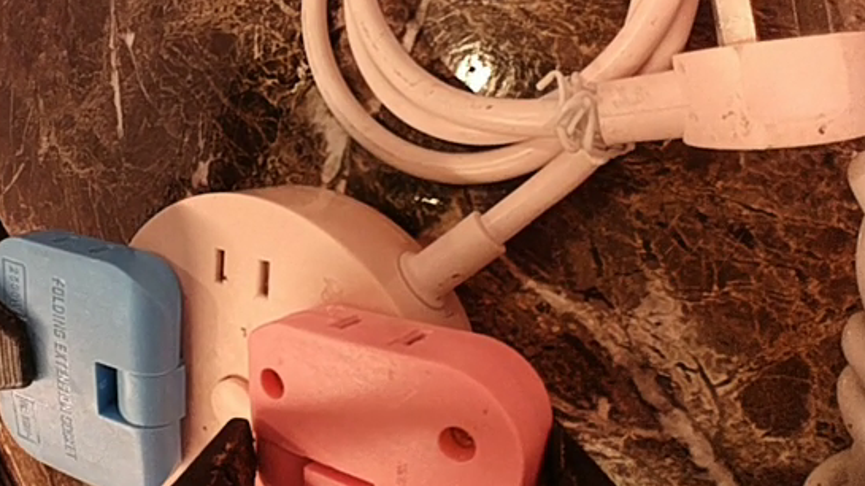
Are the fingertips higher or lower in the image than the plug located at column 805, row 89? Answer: Lower.
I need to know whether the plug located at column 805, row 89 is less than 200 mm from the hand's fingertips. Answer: Yes.
